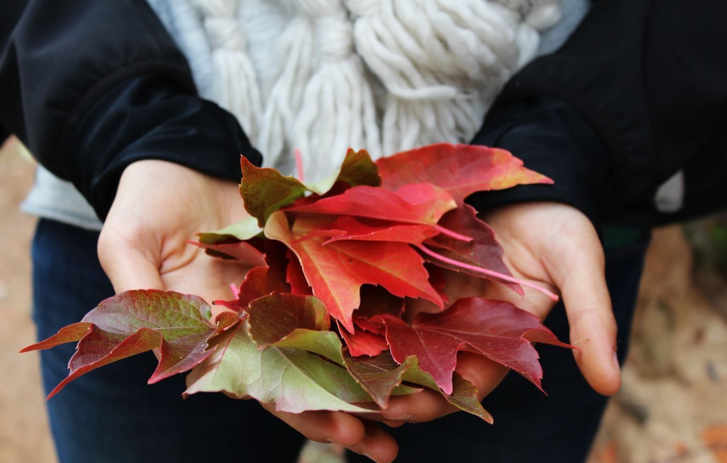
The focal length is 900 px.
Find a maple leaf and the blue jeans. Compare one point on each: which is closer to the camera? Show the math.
Maple leaf: at (139, 333), depth ≈ 39.6 cm
Blue jeans: at (264, 438), depth ≈ 58.3 cm
Depths: 39.6 < 58.3
Closer to the camera: maple leaf
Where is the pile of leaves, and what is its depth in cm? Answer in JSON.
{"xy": [336, 289], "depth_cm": 43.7}
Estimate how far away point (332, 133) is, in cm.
53.5
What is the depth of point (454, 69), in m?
0.52
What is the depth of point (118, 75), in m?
0.51
